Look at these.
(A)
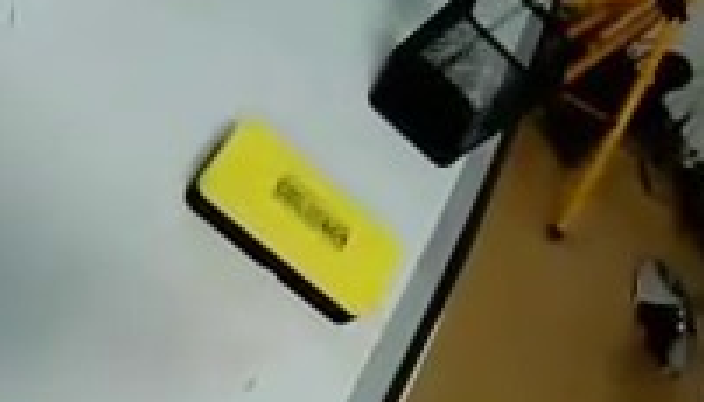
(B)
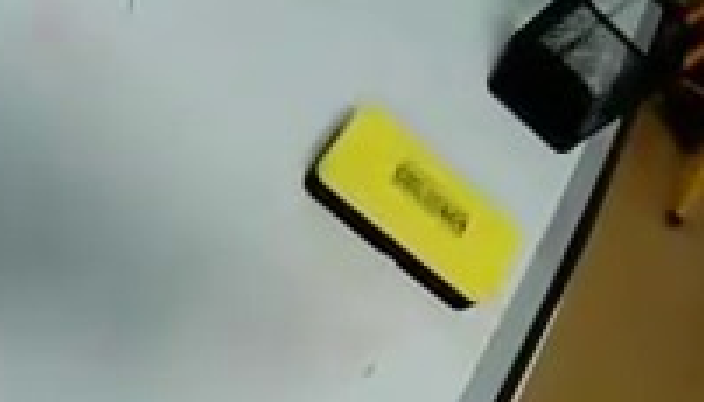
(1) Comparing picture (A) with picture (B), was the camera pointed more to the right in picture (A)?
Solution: yes
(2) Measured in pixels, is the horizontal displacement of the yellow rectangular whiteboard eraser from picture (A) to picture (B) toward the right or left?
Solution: right
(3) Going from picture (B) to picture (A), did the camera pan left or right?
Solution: right
